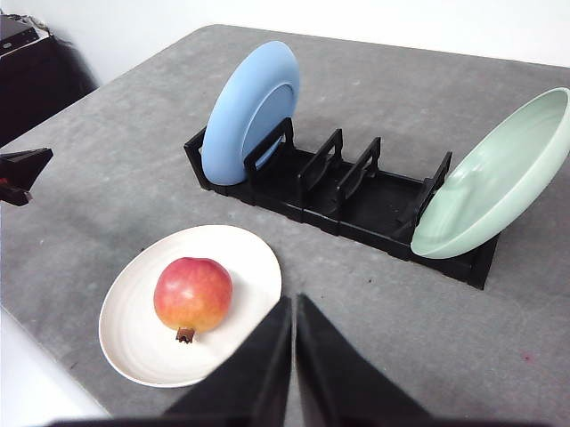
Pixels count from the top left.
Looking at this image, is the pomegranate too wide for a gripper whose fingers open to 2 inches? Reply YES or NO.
YES
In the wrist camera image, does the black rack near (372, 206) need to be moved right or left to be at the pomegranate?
left
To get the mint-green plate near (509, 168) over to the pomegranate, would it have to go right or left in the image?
left
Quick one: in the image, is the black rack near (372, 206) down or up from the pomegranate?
up
